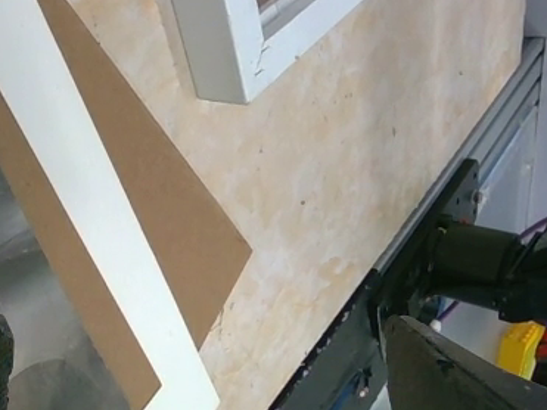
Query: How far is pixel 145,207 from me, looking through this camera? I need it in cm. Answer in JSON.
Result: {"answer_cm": 24.9}
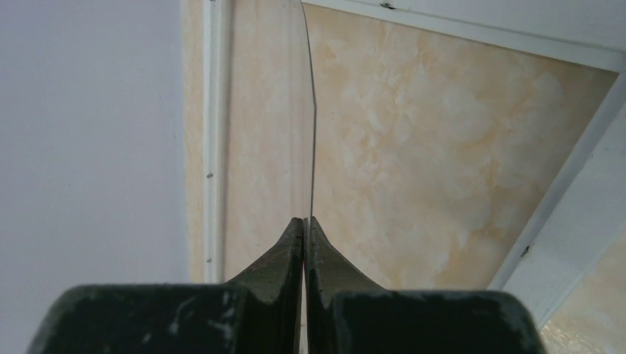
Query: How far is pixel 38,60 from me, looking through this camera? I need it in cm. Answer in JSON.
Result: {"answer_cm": 38.7}
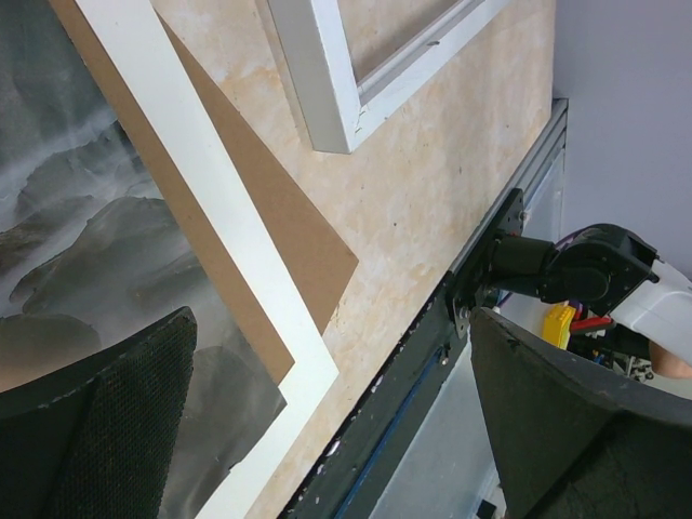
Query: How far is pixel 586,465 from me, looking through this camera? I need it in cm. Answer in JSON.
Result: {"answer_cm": 8.2}
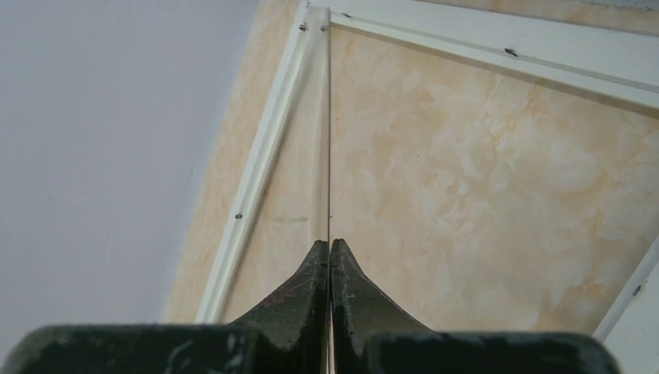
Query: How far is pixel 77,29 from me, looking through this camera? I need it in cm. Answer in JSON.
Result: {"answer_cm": 44.0}
